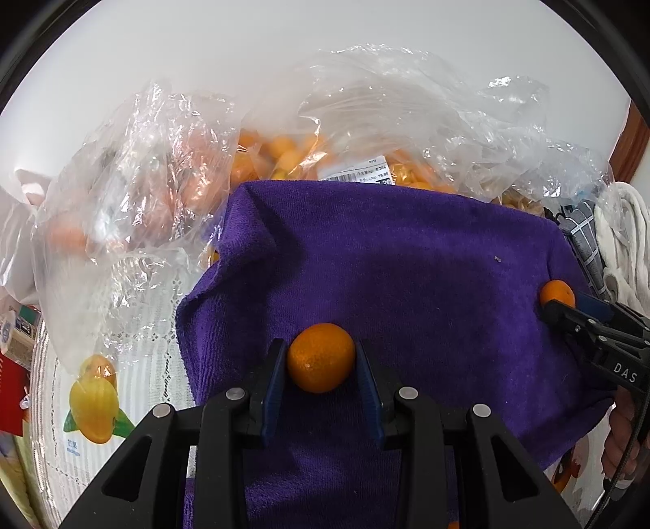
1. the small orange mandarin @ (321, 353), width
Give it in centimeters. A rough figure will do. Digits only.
3
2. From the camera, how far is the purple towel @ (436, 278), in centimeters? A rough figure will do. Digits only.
17
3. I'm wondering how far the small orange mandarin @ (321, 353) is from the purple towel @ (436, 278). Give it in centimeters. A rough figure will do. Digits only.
11
